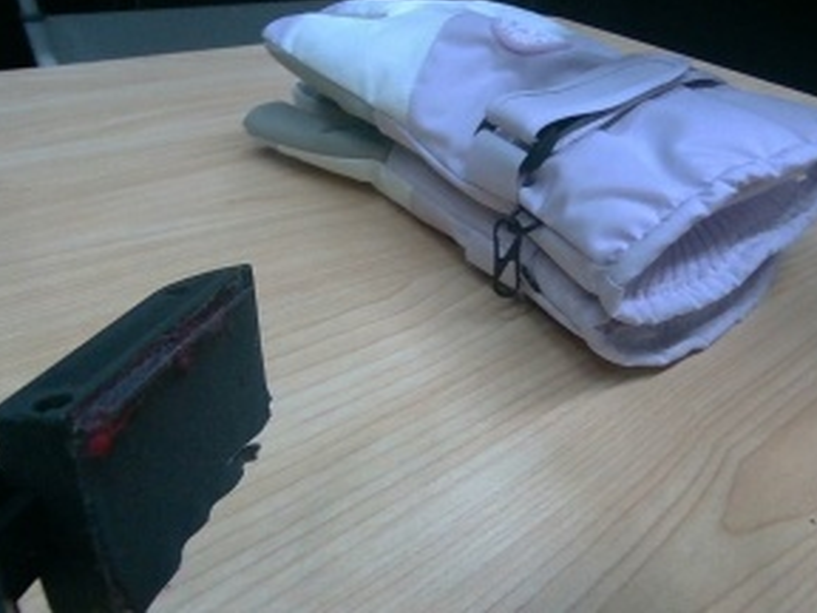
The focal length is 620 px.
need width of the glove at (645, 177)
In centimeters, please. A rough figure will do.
Around 9 centimeters, I'd say.
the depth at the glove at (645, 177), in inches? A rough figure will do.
6 inches or so.
